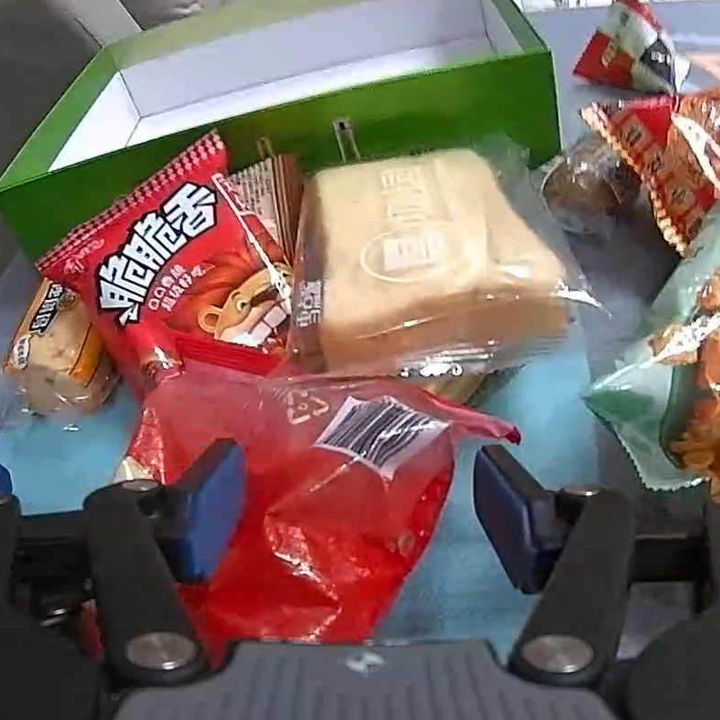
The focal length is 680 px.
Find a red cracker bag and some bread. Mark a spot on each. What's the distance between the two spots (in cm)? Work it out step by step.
Red cracker bag: pixel (177, 262), depth: about 24.1 cm
Bread: pixel (425, 262), depth: about 20.0 cm
Difference in the image plane: about 8.6 cm
Depth difference = 24.1 - 20.0 = 4.1 cm
Straight-line distance = sqrt(difference in the image plane^2 + depth difference^2) = sqrt(8.6^2 + 4.1^2) = 9.5 cm
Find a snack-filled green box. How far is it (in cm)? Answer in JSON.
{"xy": [379, 94], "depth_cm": 26.7}
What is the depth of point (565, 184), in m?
0.259
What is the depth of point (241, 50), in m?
0.448
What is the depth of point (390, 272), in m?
0.200
